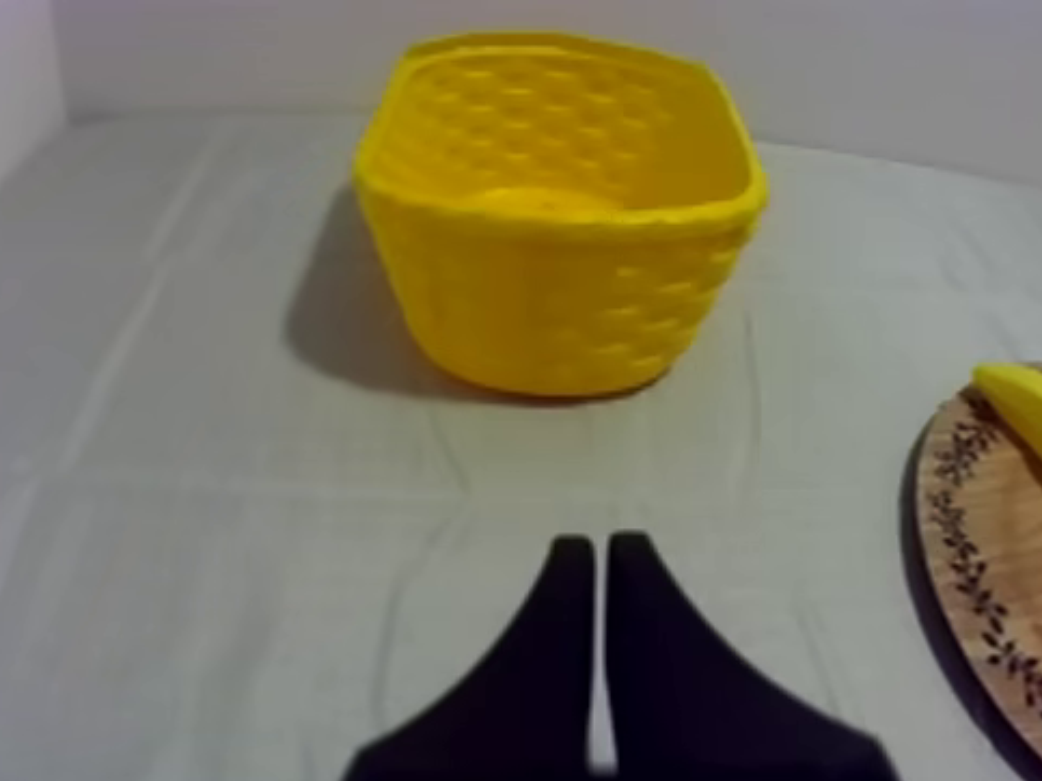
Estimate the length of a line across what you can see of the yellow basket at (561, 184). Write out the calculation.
Physical size: about 17.2 cm
Edges: (356, 180), (738, 249)
Apparent size = sqrt((738 - 356)^2 + (249 - 180)^2) = 388 px
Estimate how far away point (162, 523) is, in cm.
33.7
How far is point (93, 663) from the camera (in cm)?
27.9
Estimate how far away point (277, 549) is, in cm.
33.6
